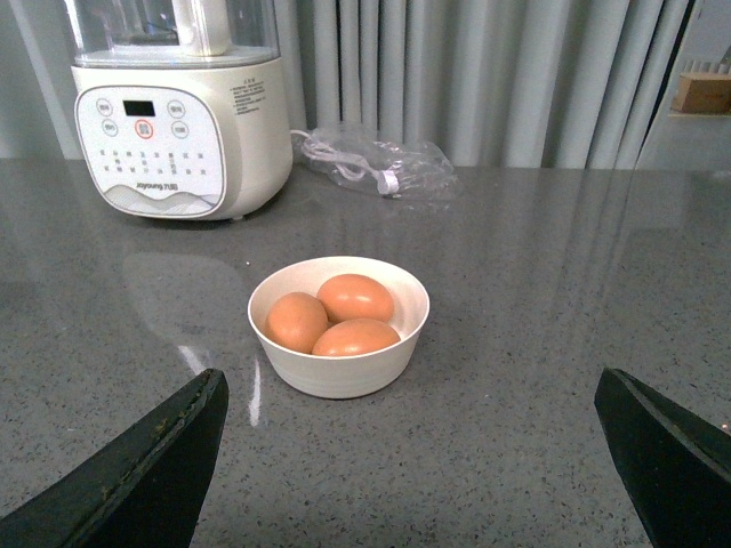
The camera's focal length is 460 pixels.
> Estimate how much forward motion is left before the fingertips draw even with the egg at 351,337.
143 mm.
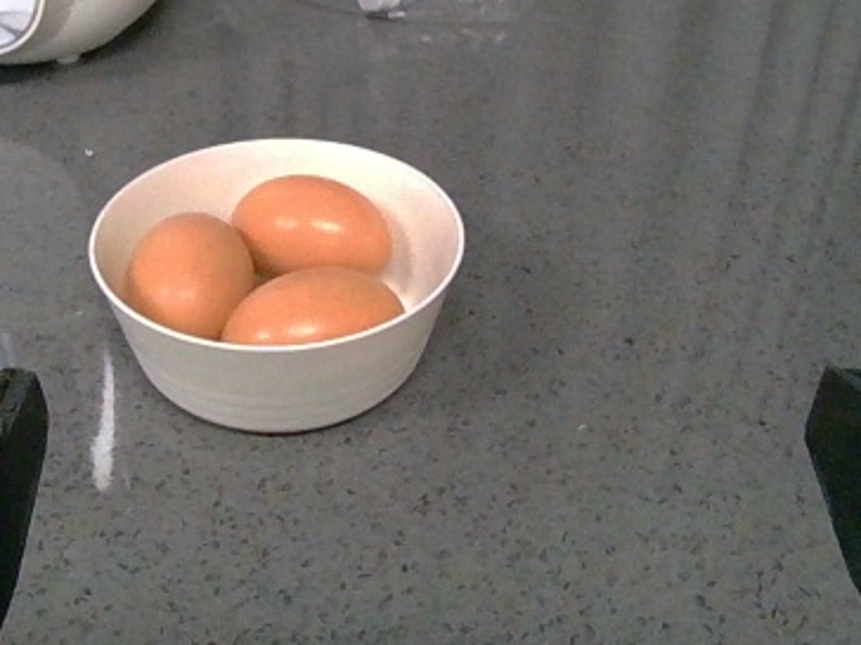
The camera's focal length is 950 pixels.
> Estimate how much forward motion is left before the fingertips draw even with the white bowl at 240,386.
125 mm.
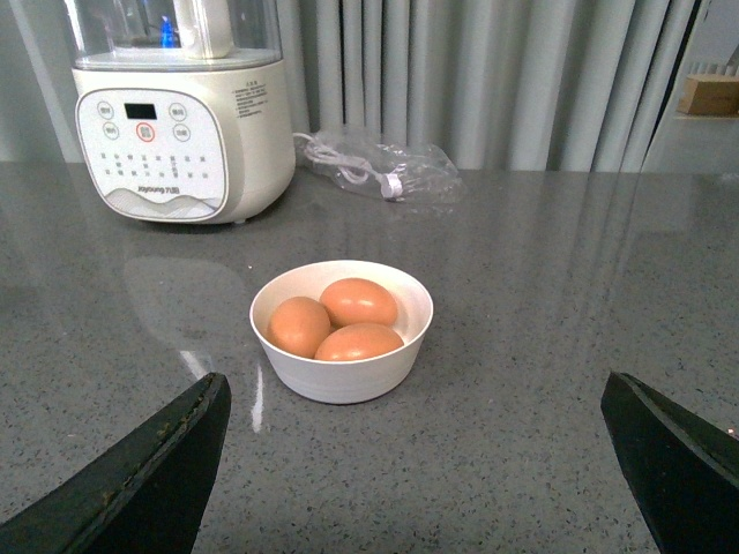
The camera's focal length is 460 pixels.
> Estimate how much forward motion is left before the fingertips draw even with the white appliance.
369 mm.
